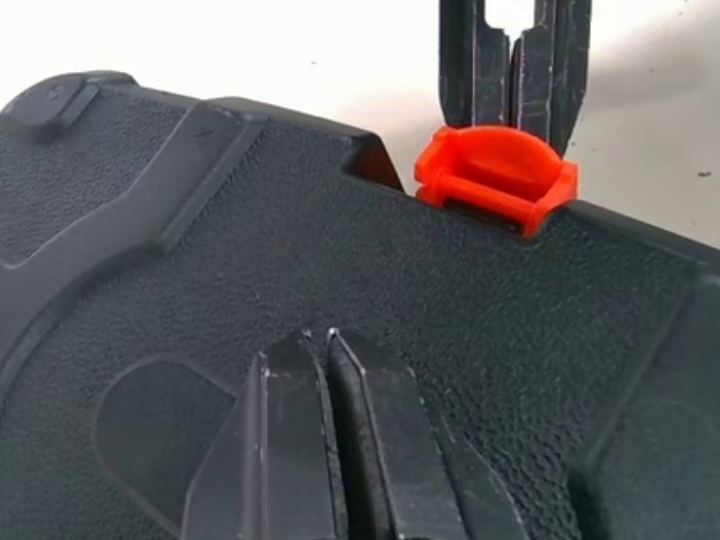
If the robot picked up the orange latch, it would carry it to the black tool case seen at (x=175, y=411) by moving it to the left in the frame.
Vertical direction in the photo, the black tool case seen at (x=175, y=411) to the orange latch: up.
